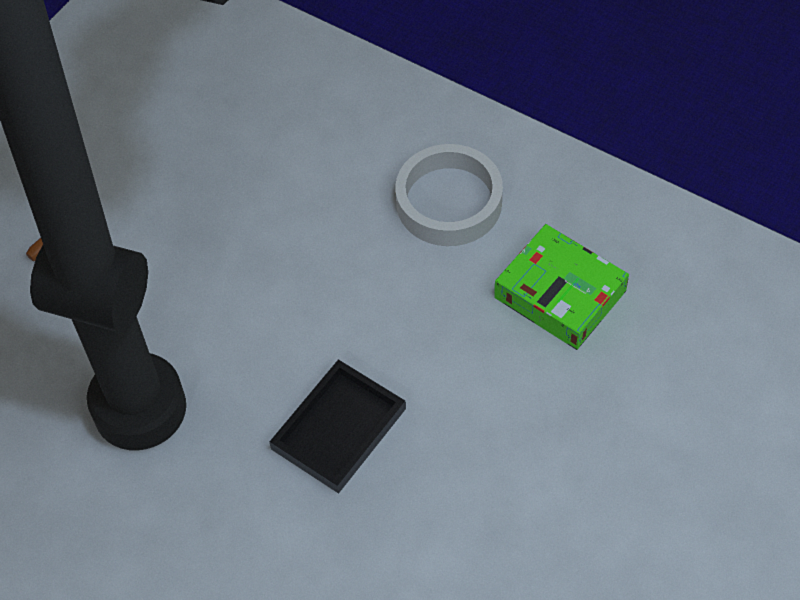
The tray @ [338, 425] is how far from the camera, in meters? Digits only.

1.20

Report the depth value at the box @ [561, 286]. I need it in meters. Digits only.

1.23

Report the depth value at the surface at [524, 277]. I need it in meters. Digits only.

1.24

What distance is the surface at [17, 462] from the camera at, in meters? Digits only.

1.19

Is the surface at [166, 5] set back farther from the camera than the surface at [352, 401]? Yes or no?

Yes

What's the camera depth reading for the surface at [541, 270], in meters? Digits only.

1.24

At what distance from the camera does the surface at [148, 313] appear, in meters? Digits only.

1.26

